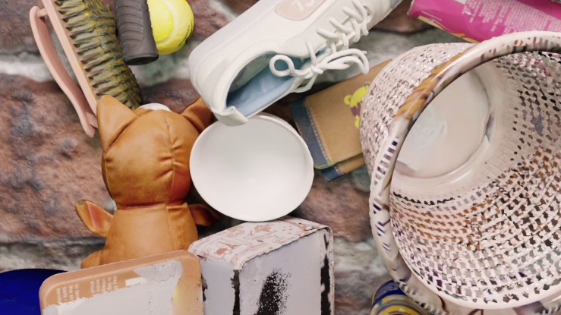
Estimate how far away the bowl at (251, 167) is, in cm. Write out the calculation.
Edge pixels: (189, 167), (314, 167)
Physical size ~ 12.3 cm
Apparent size = 314 - 189 = 125 px
Focal length ~ 700 px
Depth = focal length * physical size / apparent size = 700 * 12.3 / 125 = 68.9 cm
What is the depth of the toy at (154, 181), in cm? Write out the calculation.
Edge pixels: (110, 95), (110, 263)
Physical size ~ 16.8 cm
Apparent size = 263 - 95 = 168 px
Depth = focal length * physical size / apparent size = 700 * 16.8 / 168 = 70.0 cm
